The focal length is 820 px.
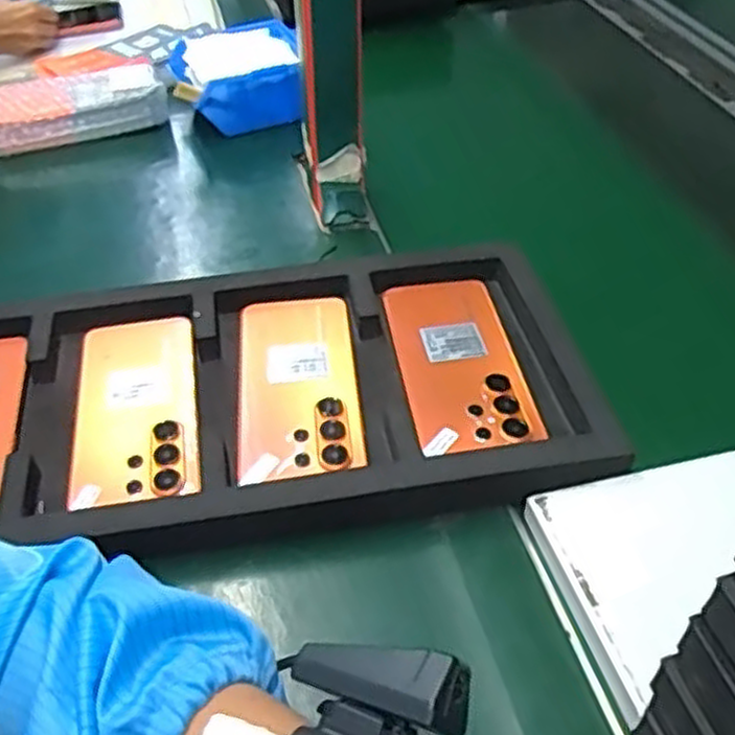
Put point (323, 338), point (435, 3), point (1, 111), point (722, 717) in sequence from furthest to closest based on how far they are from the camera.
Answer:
point (435, 3), point (1, 111), point (323, 338), point (722, 717)

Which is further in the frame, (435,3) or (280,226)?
(435,3)

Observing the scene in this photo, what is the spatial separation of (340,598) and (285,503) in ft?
0.194

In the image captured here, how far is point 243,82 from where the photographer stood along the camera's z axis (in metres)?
0.790

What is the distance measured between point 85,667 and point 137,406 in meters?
0.231

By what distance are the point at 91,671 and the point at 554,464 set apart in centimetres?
27.4

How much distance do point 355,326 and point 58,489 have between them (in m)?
0.230

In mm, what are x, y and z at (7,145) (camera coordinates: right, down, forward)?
(-362, -223, 799)

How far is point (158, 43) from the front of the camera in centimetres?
92.6

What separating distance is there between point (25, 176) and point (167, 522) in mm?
535

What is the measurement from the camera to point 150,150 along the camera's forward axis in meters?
0.826

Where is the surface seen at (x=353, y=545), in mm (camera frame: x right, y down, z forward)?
(-9, 102, 470)

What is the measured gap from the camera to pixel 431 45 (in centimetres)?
106.6

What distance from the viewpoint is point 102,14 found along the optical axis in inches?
41.76

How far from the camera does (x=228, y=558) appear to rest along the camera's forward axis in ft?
1.503

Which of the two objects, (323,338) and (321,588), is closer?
(321,588)

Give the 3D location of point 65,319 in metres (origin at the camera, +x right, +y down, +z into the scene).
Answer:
(-0.219, -0.035, 0.579)

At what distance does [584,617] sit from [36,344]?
15.23 inches

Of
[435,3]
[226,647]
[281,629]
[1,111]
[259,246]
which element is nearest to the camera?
[226,647]

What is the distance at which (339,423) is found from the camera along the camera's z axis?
0.505 meters

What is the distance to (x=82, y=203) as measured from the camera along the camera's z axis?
0.783 m

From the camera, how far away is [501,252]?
0.610 m

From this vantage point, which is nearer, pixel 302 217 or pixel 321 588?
pixel 321 588
